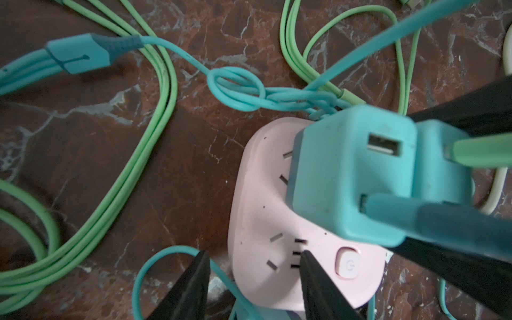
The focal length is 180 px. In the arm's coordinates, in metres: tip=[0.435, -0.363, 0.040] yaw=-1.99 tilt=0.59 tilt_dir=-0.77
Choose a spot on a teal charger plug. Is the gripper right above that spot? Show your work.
Teal charger plug: pixel (354, 151)
Spot straight below the gripper: (253, 262)
Offset right in the image ≈ 0.020 m
Offset up in the image ≈ 0.048 m
Image right, in the arm's axes = (cos(yaw), sin(yaw)) = (cos(-1.99), sin(-1.99)) = (-0.407, -0.913)
Image up, in the arm's axes = (-sin(yaw), cos(yaw)) = (0.913, -0.407)
Move = offset right * image right + offset up * image up = 0.020 * (-0.407, -0.913) + 0.048 * (0.913, -0.407) = (0.036, -0.038) m
Goal = tip + move = (0.435, -0.363) + (0.036, -0.038) = (0.471, -0.401) m
Length of the move = sqrt(0.036^2 + (-0.038)^2) = 0.052 m
Lined up (within 0.02 m)? 0.052 >= 0.02, so no
